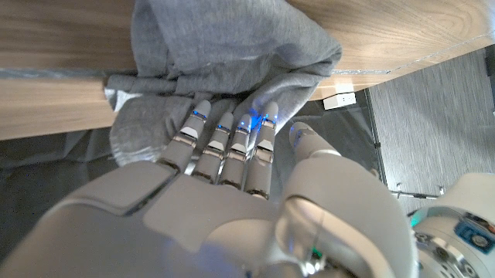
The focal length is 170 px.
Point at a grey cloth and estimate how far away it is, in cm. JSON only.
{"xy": [237, 53], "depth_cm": 13.3}
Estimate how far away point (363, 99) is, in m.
0.949
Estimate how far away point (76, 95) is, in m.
0.203
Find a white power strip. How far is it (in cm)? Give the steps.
Position in the image: (343, 100)
Opposite edges: (324, 104), (355, 96)
Size in the image = sqrt((355 - 324)^2 + (104 - 96)^2) = 32 px
Real size ≈ 15.1 cm
Depth = focal length * real size / size in the image = 170 * 15.1 / 32 = 80.2 cm
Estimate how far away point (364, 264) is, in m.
0.045
